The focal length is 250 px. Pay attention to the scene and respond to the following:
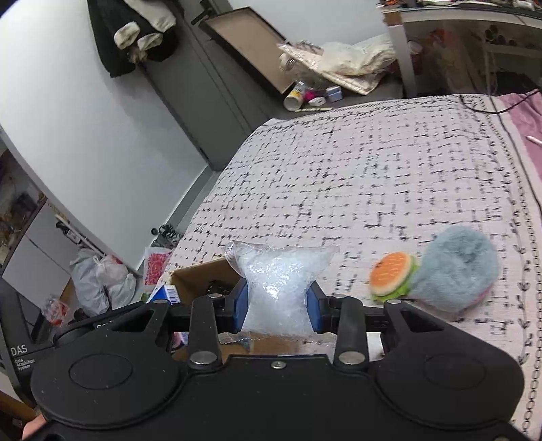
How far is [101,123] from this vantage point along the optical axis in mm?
1063

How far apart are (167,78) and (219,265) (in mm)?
1445

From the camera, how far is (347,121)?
54.4 cm

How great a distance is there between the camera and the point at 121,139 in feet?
3.890

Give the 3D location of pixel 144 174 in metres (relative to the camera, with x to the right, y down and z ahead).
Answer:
(-0.794, -0.295, 1.341)

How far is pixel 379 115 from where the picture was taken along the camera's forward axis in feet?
1.634

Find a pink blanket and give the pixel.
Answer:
[522,112]

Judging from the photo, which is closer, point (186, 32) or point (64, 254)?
point (186, 32)

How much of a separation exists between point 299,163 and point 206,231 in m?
0.242

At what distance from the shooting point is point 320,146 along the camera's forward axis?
52.8cm

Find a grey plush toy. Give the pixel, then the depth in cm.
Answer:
(457, 271), 18.1 cm

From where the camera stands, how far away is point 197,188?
1.665 m

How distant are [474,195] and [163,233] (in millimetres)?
1384

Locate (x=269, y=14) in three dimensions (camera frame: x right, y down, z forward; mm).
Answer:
(-37, -898, 814)

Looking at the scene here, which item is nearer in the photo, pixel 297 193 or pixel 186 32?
pixel 297 193

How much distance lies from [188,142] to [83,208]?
2.761 feet

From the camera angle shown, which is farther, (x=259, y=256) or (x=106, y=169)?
(x=106, y=169)

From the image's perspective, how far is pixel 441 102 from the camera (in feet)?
1.382

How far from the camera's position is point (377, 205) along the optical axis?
0.355 metres
